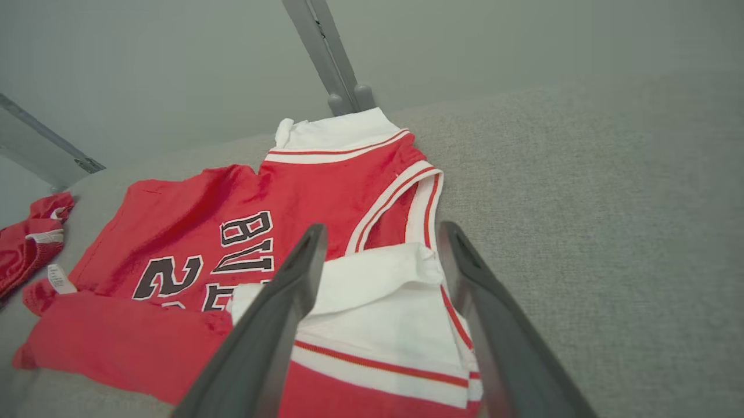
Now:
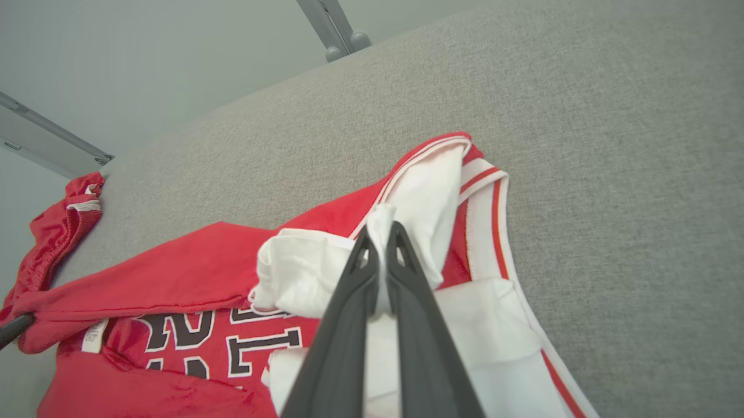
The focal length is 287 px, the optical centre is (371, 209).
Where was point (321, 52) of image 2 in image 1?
[323, 98]
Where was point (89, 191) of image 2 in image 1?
[55, 216]
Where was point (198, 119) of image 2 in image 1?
[184, 157]
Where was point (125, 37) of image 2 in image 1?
[126, 53]
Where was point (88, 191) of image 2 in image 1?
[53, 216]
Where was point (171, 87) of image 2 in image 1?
[167, 107]
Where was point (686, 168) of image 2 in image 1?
[679, 356]
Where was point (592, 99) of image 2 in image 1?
[588, 248]
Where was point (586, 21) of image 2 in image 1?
[588, 150]
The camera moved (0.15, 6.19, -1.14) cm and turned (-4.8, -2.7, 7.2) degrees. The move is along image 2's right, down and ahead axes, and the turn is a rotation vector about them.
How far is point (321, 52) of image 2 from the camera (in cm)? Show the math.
In image 1: (323, 98)
Lens distortion: small
With the camera's turn undone = (323, 98) rotated by (4.8, 2.7, -7.2) degrees = (320, 77)
Disparity in y = 77 - 52 = 25 px
Pixels from centre = 77 - 209 = -132 px
Depth = (focal length * move down - pixels from centre * move ahead) / disparity = (287 * 6.19 - (-132) * (-1.14)) / 25 = (1776.53 - 150.48) / 25 = 1626.05 / 25 = 65.0 cm
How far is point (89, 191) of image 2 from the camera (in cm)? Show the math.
In image 1: (55, 216)
Lens distortion: too large to triangulate
Depth: about 44.5 cm
